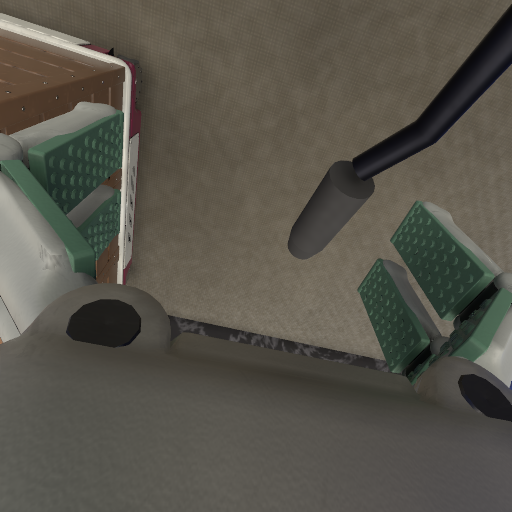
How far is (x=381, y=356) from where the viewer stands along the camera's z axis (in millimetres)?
1480

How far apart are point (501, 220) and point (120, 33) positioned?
1.255 meters

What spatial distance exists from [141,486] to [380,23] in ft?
3.122

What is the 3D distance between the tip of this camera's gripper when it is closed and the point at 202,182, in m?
0.890

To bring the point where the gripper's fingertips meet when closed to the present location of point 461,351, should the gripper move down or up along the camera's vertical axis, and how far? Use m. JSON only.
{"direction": "down", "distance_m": 0.036}

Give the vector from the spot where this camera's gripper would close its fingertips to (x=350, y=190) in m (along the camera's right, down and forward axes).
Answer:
(0.064, -0.029, 0.088)

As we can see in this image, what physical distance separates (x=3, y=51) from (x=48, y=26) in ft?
1.131

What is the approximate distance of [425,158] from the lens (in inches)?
35.94

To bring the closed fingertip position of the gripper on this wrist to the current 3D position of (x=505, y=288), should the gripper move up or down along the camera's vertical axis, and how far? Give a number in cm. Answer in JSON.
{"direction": "down", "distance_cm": 2.5}

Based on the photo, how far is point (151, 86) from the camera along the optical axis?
0.817 metres

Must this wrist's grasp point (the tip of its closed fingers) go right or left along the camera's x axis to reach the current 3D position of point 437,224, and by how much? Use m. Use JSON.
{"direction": "right", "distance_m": 0.061}

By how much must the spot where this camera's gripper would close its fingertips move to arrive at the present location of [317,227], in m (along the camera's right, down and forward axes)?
(0.047, -0.006, 0.121)

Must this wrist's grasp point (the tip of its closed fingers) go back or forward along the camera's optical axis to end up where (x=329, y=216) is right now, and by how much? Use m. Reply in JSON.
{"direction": "forward", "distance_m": 0.106}

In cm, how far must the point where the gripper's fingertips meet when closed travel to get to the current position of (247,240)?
97.4

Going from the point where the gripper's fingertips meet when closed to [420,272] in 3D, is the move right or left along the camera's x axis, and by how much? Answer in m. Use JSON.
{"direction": "right", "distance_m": 0.056}

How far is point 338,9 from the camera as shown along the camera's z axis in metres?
0.714

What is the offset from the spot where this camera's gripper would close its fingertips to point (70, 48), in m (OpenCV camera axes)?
(-0.386, -0.412, 0.510)

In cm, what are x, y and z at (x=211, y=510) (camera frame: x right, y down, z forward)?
(-0.4, 2.1, 2.6)

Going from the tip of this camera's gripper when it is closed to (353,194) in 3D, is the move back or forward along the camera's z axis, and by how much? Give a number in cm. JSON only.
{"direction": "forward", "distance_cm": 8.7}

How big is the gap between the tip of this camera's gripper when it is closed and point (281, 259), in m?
1.024
